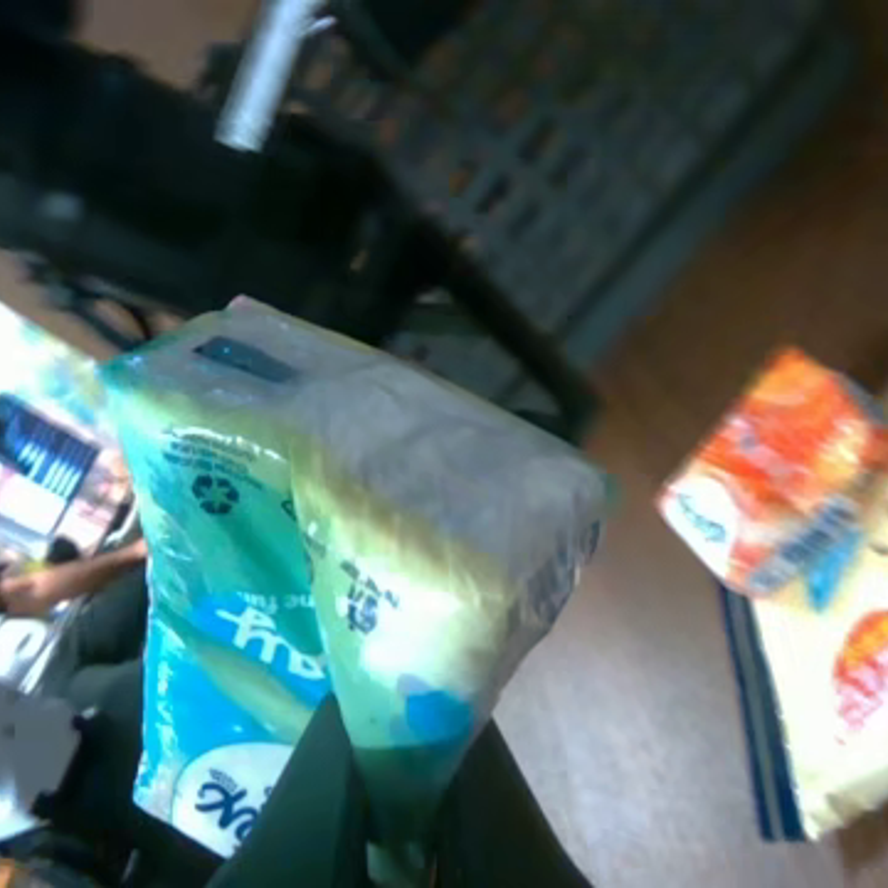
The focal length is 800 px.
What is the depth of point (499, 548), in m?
0.07
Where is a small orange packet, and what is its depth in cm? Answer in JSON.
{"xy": [763, 501], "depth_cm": 26.2}
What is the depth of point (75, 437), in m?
2.44
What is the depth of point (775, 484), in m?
0.26
